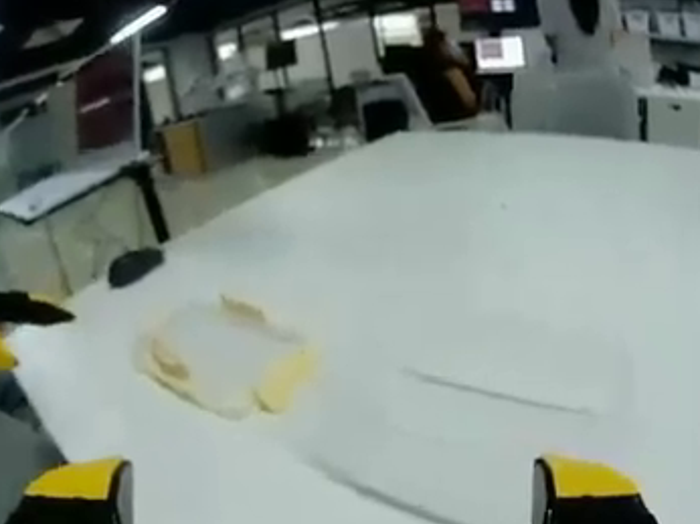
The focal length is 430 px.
Let me know the depth of the spot at (158,130).
Answer: 460.7 centimeters
Say the depth of the spot at (185,237).
Answer: 71.6 centimeters
Nearer to camera: the spot at (49,482), or the spot at (522,21)?
Answer: the spot at (49,482)
Guess how far the spot at (514,516) is from the lens.
Answer: 20.0 centimeters
Compare the depth of the spot at (7,146) and the spot at (429,452); which is closer to the camera?
Answer: the spot at (429,452)
Not the pixel distance, the real one: how far is the spot at (49,482) from the spot at (514,516)?
Answer: 22.8 centimeters
